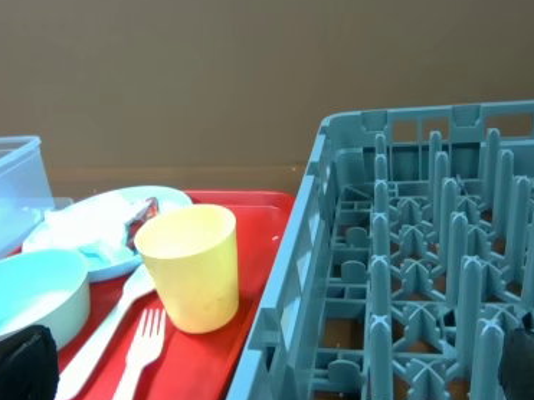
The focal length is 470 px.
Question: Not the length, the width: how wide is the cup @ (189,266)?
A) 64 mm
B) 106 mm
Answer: A) 64 mm

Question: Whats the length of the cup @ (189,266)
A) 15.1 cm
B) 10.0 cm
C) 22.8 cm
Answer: B) 10.0 cm

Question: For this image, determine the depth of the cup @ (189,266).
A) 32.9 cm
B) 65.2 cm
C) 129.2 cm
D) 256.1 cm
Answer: A) 32.9 cm

